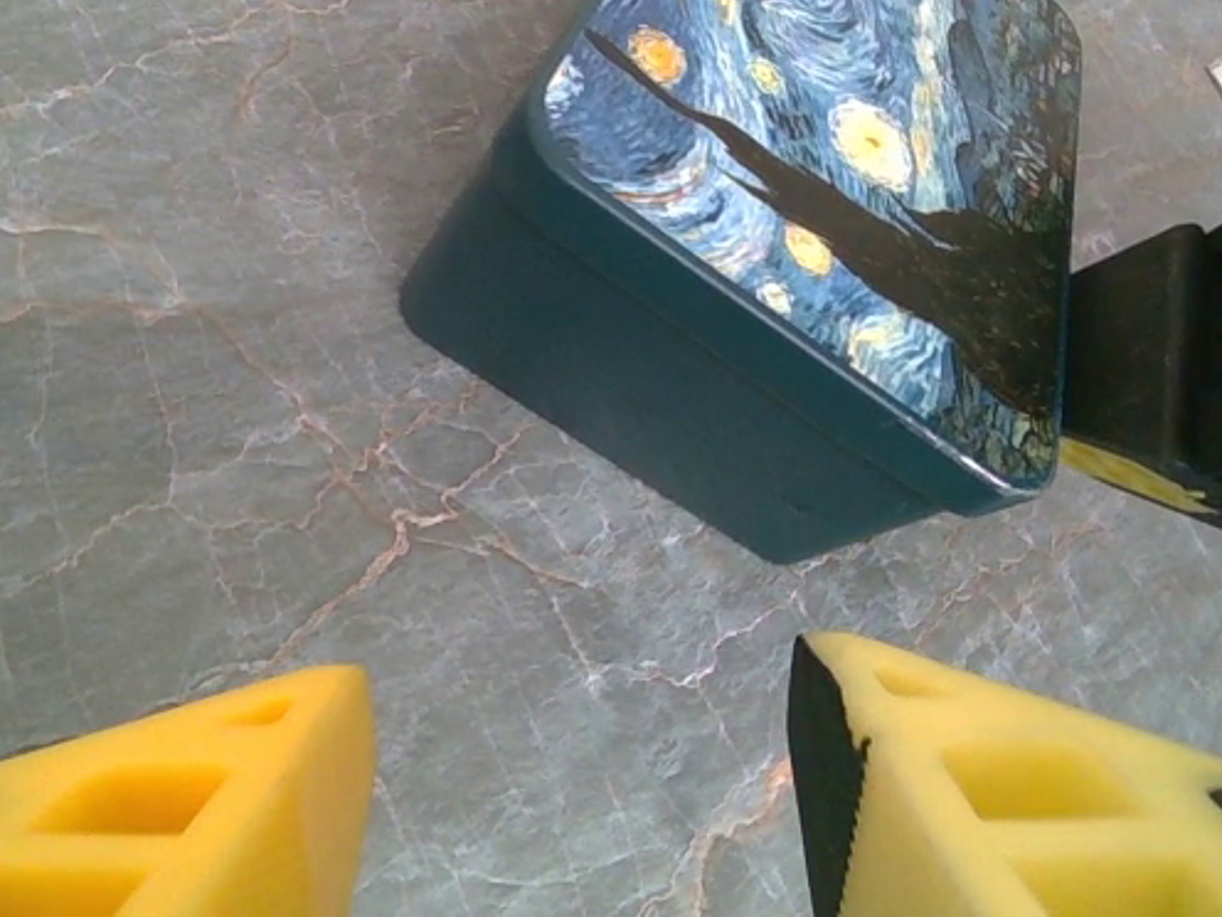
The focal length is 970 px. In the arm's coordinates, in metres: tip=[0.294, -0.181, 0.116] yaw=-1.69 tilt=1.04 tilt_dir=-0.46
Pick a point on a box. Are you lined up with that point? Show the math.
Box: pixel (829, 104)
Where the gripper would land if lowered vertically: (298, 766)
Error right in the image: about 0.076 m
Error up in the image: about 0.127 m
Image right, in the arm's axes = (cos(yaw), sin(yaw)) = (cos(-1.69), sin(-1.69)) = (-0.119, -0.993)
Image up, in the arm's axes = (-sin(yaw), cos(yaw)) = (0.993, -0.119)
Move = error right * image right + error up * image up = 0.076 * (-0.119, -0.993) + 0.127 * (0.993, -0.119) = (0.117, -0.091) m
New position = tip + move = (0.294, -0.181) + (0.117, -0.091) = (0.411, -0.272) m
Distance to move = sqrt(0.117^2 + (-0.091)^2) = 0.148 m
Lined up (within 0.02 m)? 0.148 >= 0.02, so no
